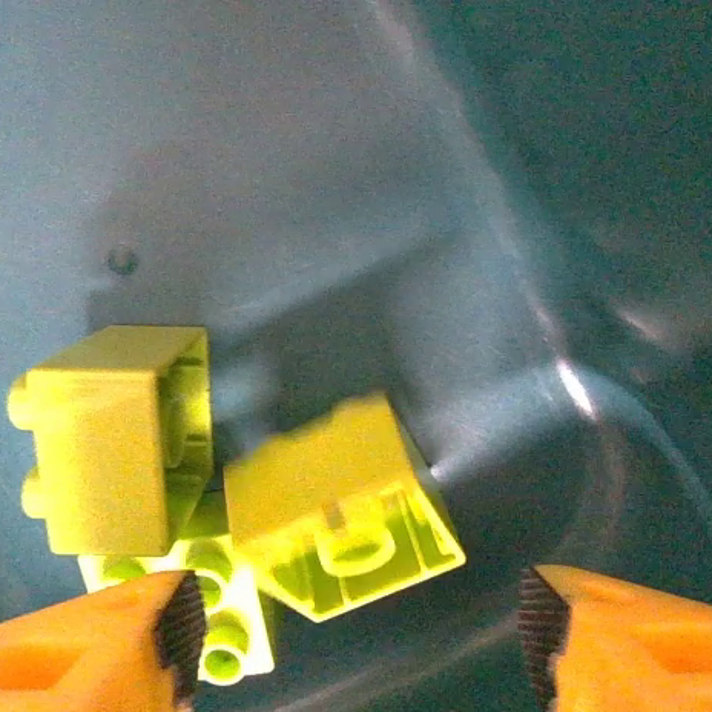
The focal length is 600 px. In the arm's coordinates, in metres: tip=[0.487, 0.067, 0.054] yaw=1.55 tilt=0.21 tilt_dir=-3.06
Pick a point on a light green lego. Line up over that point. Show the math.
Light green lego: pixel (237, 651)
Where the gripper would land: (363, 558)
Error right in the image ≈ -0.025 m
Error up in the image ≈ -0.021 m
Image right, in the arm's axes = (cos(yaw), sin(yaw)) = (cos(1.55), sin(1.55)) = (0.021, 1.000)
Image up, in the arm's axes = (-sin(yaw), cos(yaw)) = (-1.000, 0.021)
Move = error right * image right + error up * image up = -0.025 * (0.021, 1.000) + (-0.021) * (-1.000, 0.021) = (0.020, -0.025) m
New position = tip + move = (0.487, 0.067) + (0.020, -0.025) = (0.507, 0.042) m
Distance to move = sqrt(0.020^2 + (-0.025)^2) = 0.032 m
Lined up before moving (within 0.02 m)? 0.032 >= 0.02, so no
